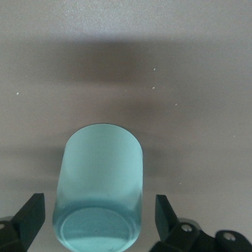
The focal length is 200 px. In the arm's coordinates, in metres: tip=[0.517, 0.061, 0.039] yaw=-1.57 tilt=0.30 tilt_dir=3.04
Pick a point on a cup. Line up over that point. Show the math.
Cup: at (98, 173)
Spot straight below the gripper: (101, 200)
Gap right in the picture: about 0.000 m
Gap up in the picture: about 0.038 m
Picture right, in the arm's axes = (cos(yaw), sin(yaw)) = (cos(-1.57), sin(-1.57)) = (0.001, -1.000)
Picture up, in the arm's axes = (-sin(yaw), cos(yaw)) = (1.000, 0.001)
Move = gap right * picture right + gap up * picture up = 0.000 * (0.001, -1.000) + 0.038 * (1.000, 0.001) = (0.038, 0.000) m
Target = tip + move = (0.517, 0.061) + (0.038, 0.000) = (0.555, 0.061) m
Distance to move = sqrt(0.038^2 + 0.000^2) = 0.038 m
Lined up before moving (within 0.02 m)? 0.038 >= 0.02, so no
